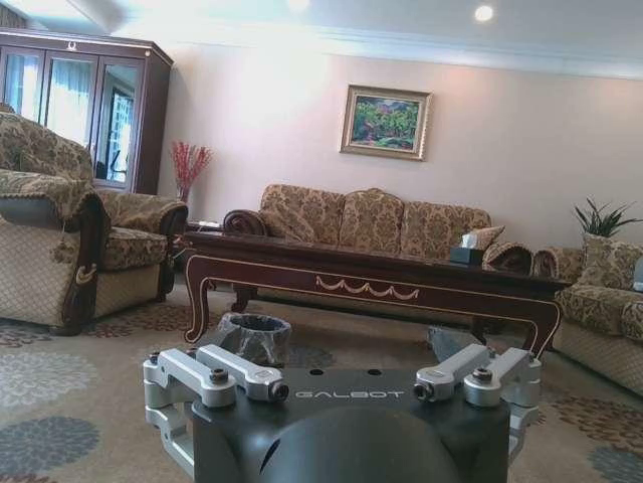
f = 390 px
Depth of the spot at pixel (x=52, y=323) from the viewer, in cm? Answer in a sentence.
Measured from the camera, the spot at pixel (x=52, y=323) is 164 cm away.
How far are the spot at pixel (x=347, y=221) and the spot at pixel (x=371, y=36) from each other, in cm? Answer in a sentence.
The distance of the spot at pixel (x=347, y=221) from the spot at pixel (x=371, y=36) is about 183 cm.
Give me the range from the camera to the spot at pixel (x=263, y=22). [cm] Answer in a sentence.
Relative to the camera, the spot at pixel (x=263, y=22) sits at a depth of 383 cm.
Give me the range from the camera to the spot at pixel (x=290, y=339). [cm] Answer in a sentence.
Looking through the camera, the spot at pixel (x=290, y=339) is about 209 cm away.
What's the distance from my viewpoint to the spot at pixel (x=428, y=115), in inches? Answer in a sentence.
From where the picture was taken, the spot at pixel (x=428, y=115) is about 147 in away.
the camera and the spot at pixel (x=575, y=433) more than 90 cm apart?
Yes.
